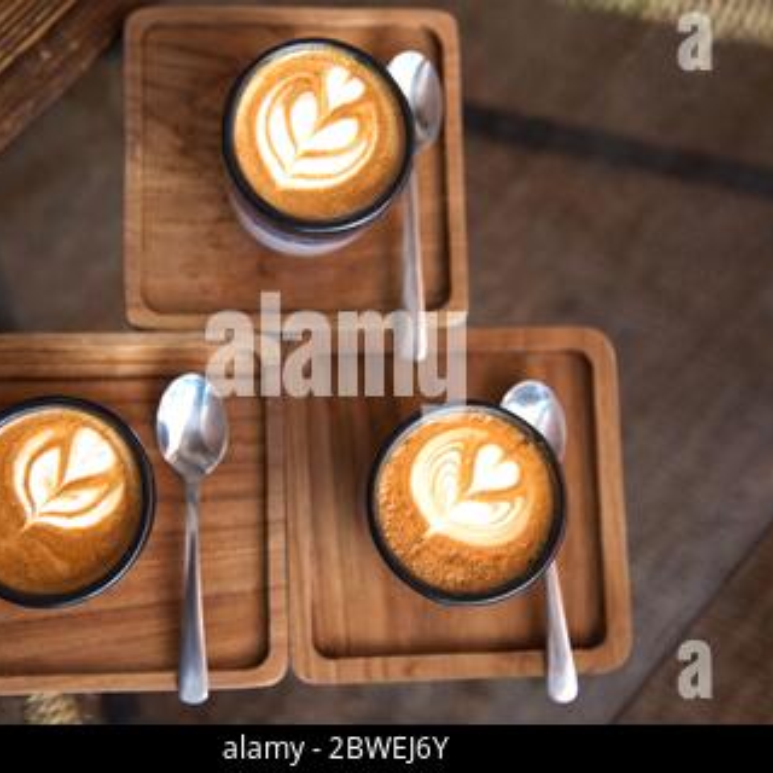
Does the cup of cappuccino at (315, 146) stretch wider than 100 mm?
Nope.
What would the metal spoon at (192, 462) measure tip to tip?
~137 mm.
Before I go further, how long is the spoon handle at (192, 609)?
~89 mm.
